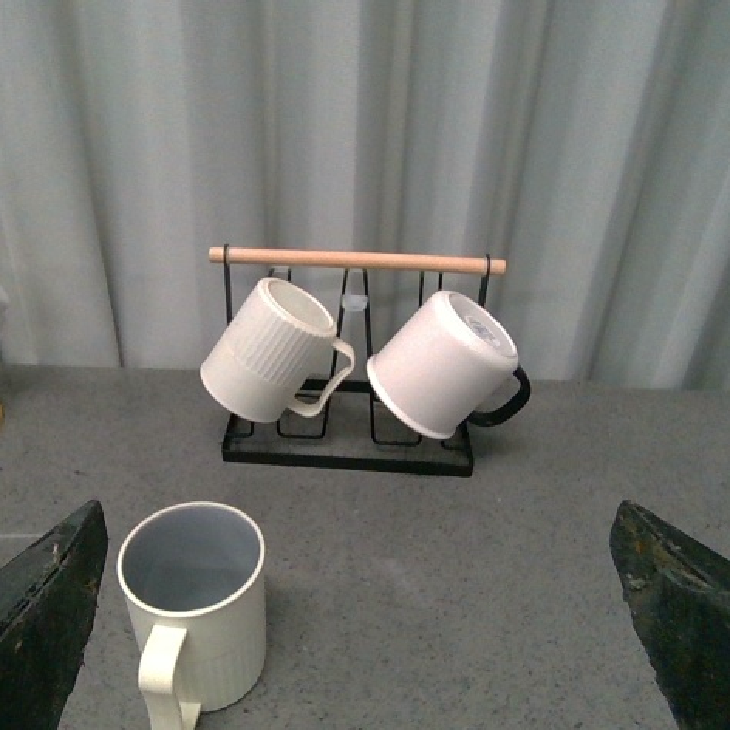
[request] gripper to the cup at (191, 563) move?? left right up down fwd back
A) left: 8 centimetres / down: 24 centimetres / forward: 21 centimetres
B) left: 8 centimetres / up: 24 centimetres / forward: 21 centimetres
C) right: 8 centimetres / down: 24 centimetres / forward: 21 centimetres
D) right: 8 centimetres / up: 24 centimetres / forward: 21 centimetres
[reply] A
